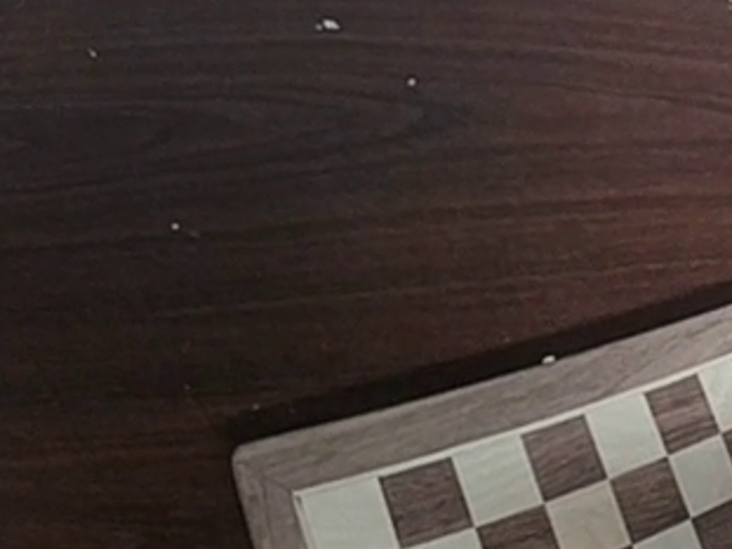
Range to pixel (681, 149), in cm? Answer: Maybe 41.5 centimetres.
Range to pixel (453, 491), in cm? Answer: Maybe 30.1 centimetres.
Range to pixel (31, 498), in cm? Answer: Maybe 29.8 centimetres.
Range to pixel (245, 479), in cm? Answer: Maybe 29.2 centimetres.
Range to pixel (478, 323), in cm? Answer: Maybe 35.7 centimetres.
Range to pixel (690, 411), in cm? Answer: Maybe 32.8 centimetres.
